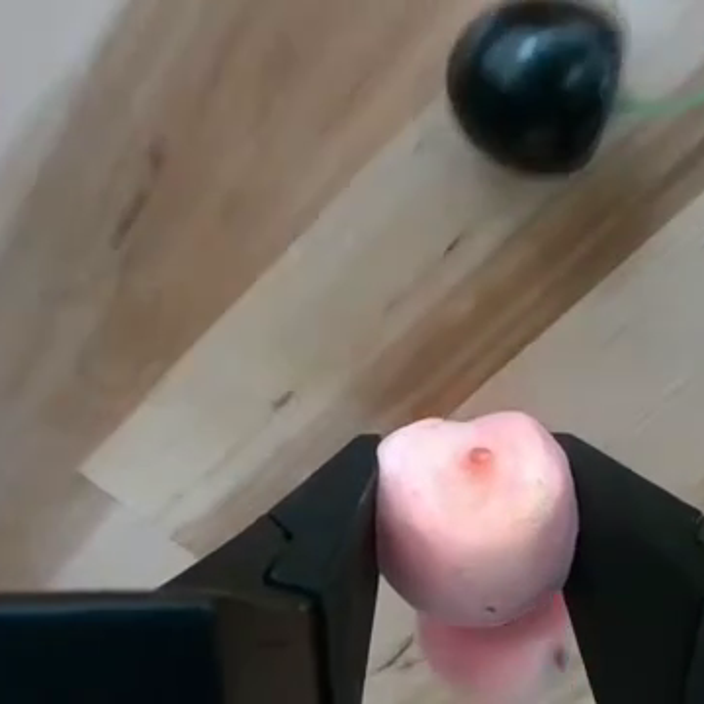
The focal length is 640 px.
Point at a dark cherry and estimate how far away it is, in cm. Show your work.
Pixel: (534, 85)
Edges: (446, 87), (616, 87)
Apparent span = 616 - 446 = 170 px
Real span: about 2.4 cm
Distance = focal length * real span / apparent span = 640 * 2.4 / 170 = 9.0 cm
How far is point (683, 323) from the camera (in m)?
0.118
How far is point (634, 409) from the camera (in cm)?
12.4
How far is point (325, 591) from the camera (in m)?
0.062
